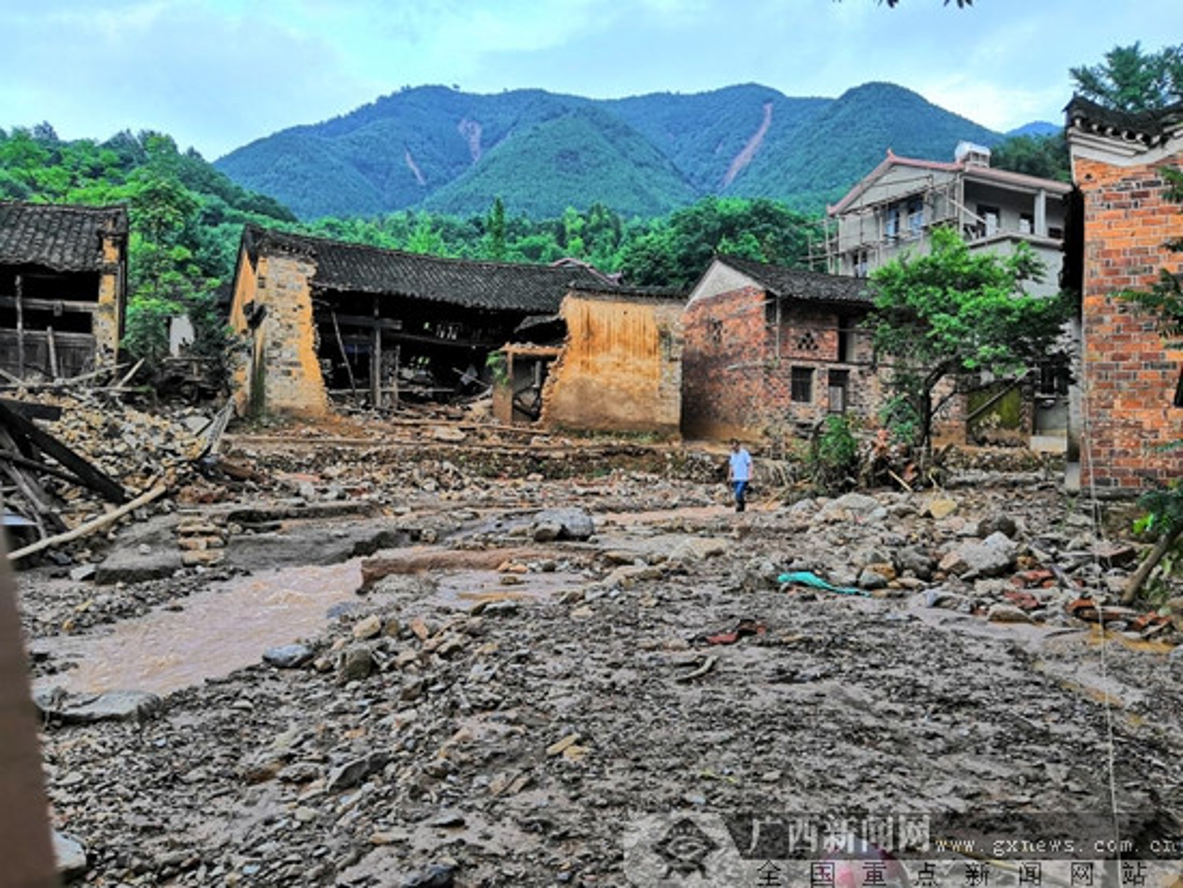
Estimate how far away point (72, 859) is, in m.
2.592
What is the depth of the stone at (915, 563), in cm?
648.0
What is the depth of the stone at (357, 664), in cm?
423.8
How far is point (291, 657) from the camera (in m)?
4.840
